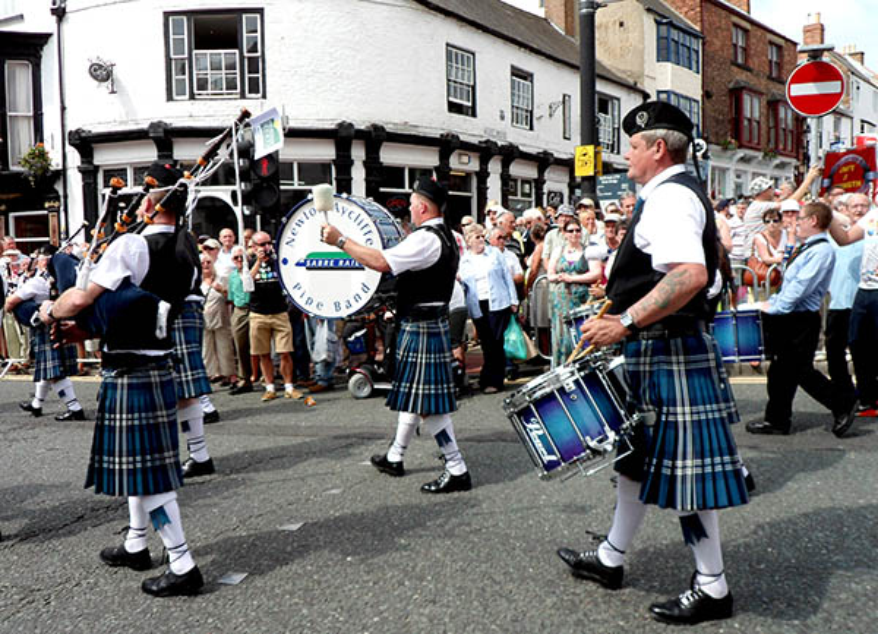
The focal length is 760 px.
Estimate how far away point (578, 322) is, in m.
5.156
